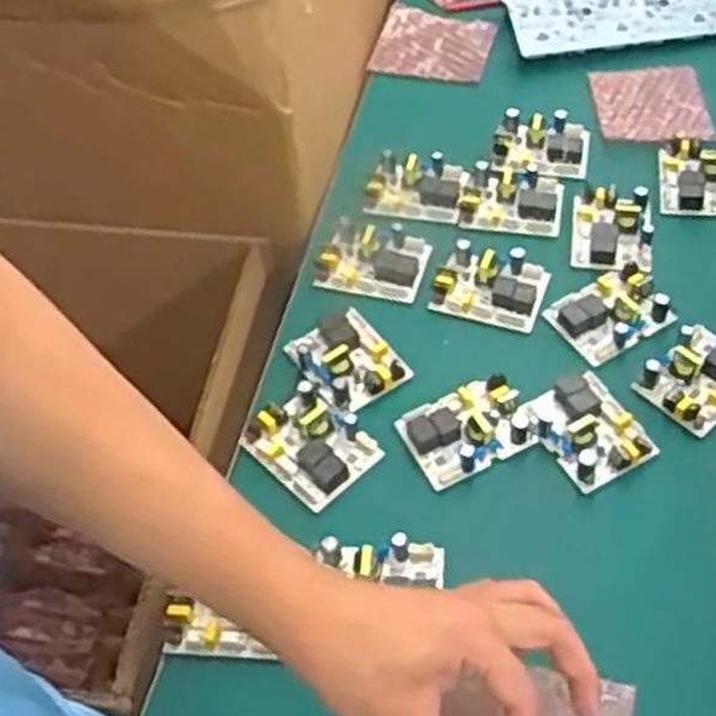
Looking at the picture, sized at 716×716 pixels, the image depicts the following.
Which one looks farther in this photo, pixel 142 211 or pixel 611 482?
pixel 142 211

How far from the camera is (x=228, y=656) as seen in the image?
587mm

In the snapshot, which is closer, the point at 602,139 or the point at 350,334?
the point at 350,334

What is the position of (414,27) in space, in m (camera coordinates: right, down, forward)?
(0.058, -0.337, 0.981)

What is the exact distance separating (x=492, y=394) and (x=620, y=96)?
14.93 inches

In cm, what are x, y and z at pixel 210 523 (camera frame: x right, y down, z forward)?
(-6.1, 6.9, 41.7)

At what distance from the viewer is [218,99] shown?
0.73 meters

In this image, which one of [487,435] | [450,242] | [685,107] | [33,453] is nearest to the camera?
[33,453]

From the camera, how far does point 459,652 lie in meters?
0.43

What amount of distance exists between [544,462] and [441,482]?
0.07 m

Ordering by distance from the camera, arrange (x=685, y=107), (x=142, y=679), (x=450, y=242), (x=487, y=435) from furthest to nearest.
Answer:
(x=685, y=107) > (x=450, y=242) > (x=487, y=435) > (x=142, y=679)

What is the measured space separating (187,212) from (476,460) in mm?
327

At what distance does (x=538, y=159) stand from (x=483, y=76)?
0.14 meters

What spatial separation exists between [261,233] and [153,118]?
124mm

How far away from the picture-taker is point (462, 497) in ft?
2.14

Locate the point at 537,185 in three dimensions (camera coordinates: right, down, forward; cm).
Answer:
(15.2, -14.5, 80.7)

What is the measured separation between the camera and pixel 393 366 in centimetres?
70.3

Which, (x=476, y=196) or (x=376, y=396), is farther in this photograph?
(x=476, y=196)

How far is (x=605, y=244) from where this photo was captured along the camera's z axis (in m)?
0.76

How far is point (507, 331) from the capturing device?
0.73m

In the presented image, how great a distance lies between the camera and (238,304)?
809mm

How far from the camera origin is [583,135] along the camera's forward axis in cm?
84.1

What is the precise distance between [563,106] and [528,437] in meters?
0.38
